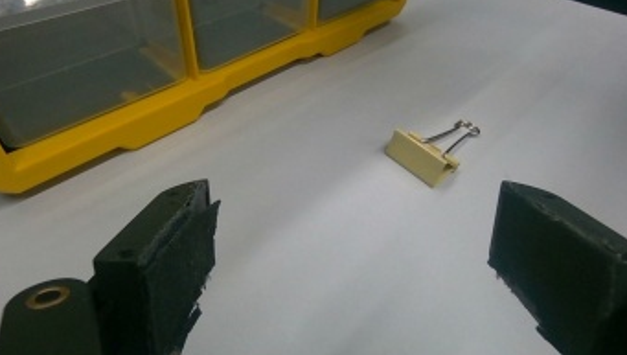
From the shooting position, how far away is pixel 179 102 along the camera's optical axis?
0.271 meters

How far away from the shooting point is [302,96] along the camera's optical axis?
1.059 feet

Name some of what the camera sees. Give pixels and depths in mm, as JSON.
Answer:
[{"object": "clip", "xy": [425, 155], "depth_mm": 257}]

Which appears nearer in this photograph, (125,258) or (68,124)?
(125,258)

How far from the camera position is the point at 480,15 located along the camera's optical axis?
46.0cm

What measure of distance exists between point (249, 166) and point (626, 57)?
41.6 cm

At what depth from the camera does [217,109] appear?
0.303 m

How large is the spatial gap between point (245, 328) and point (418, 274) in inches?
3.71

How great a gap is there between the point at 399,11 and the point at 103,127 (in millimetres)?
319

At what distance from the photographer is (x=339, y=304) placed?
199 millimetres

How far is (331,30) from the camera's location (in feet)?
1.175

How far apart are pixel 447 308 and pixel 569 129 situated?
20.8 cm

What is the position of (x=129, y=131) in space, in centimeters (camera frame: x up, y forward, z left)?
(2.9, 25.5, 11.7)

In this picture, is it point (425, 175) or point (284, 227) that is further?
point (425, 175)

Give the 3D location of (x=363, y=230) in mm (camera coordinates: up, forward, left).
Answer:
(-31, 233, -29)

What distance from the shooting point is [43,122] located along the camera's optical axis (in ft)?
0.742

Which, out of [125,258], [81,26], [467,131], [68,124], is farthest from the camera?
[467,131]

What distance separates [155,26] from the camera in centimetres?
24.3
